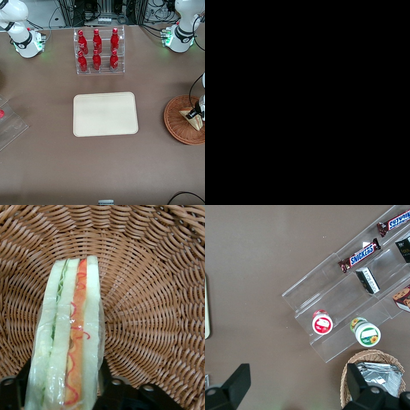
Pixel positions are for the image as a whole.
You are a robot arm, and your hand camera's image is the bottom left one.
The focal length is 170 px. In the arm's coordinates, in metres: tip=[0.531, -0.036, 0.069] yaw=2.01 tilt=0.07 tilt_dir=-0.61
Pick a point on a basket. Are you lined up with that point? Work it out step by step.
Basket: at (151, 303)
Where the gripper would land: (68, 365)
Error right in the image: about 0.091 m
Error up in the image: about 0.050 m
Image right, in the arm's axes = (cos(yaw), sin(yaw)) = (cos(2.01), sin(2.01)) = (-0.425, 0.905)
Image up, in the arm's axes = (-sin(yaw), cos(yaw)) = (-0.905, -0.425)
Move = error right * image right + error up * image up = 0.091 * (-0.425, 0.905) + 0.050 * (-0.905, -0.425) = (-0.084, 0.061) m
New position = tip + move = (0.531, -0.036) + (-0.084, 0.061) = (0.447, 0.025) m
Distance to move = sqrt((-0.084)^2 + 0.061^2) = 0.104 m
Lined up (within 0.02 m)? 0.104 >= 0.02, so no
